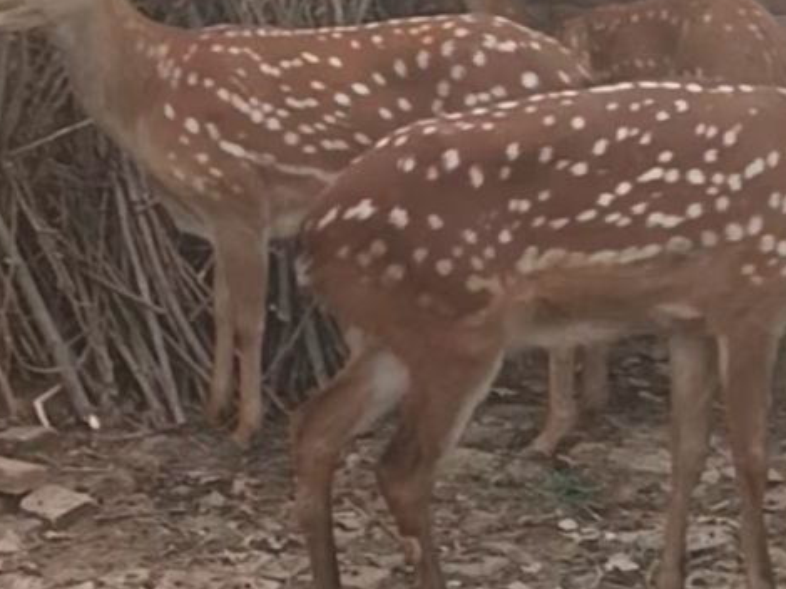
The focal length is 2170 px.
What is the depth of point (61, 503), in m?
5.461
